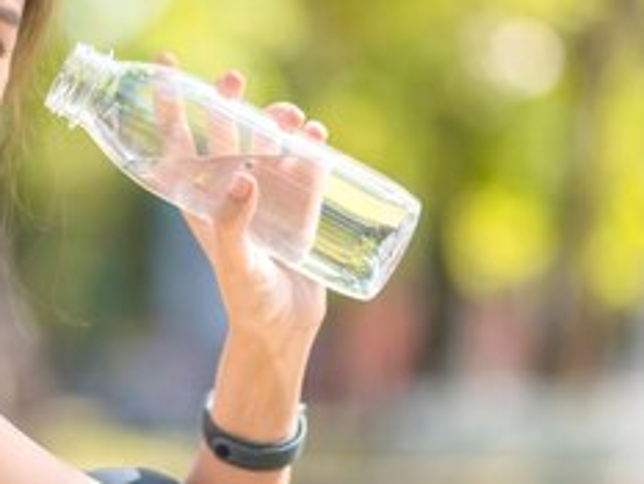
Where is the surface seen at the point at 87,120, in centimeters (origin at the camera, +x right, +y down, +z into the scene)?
(-27, -14, 295)

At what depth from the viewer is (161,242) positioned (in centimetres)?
3386

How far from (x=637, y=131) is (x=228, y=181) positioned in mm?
15644

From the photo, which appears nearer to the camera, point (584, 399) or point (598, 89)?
point (598, 89)

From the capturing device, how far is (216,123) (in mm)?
2937

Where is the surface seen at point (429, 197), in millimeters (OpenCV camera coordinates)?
(909, -373, 21764)

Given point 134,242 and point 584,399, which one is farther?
point 134,242

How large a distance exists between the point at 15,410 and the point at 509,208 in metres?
11.4

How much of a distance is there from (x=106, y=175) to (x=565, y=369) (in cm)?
583

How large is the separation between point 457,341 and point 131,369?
6.59 m

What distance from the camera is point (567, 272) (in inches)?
742

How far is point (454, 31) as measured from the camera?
18.5 meters

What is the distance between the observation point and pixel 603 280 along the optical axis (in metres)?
20.0

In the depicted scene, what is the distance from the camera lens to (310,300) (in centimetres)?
296

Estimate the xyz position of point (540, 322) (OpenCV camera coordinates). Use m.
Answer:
(2.56, 0.95, 30.30)

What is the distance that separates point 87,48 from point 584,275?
16411mm

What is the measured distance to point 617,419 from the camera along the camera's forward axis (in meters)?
21.0

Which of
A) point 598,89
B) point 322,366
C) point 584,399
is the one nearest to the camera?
point 598,89

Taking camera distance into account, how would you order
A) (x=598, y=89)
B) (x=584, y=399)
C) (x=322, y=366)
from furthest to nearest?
(x=322, y=366) → (x=584, y=399) → (x=598, y=89)

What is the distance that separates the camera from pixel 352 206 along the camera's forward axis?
3.00 m

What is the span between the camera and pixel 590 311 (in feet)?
72.7

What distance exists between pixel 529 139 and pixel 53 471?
18650 millimetres
